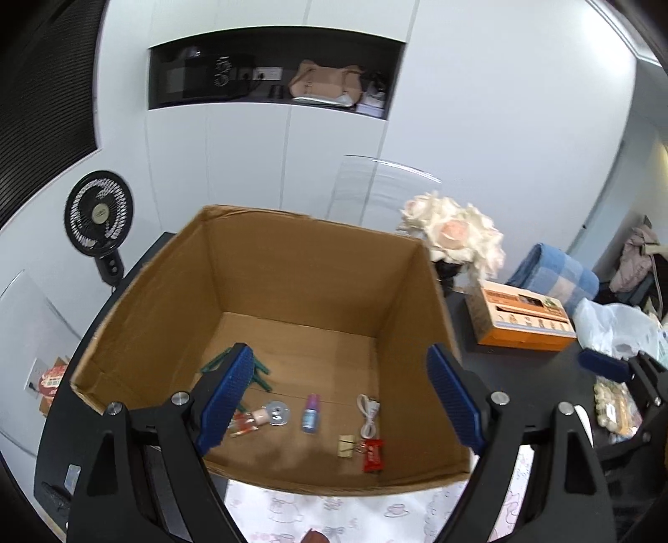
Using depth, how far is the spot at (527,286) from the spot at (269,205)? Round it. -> 120 cm.
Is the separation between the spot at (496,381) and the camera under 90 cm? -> Yes.
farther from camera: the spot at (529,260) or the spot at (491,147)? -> The spot at (491,147).
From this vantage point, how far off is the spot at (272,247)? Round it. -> 32 cm.
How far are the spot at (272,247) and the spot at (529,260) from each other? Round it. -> 86 cm.
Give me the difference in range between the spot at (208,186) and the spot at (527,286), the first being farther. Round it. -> 45 cm.
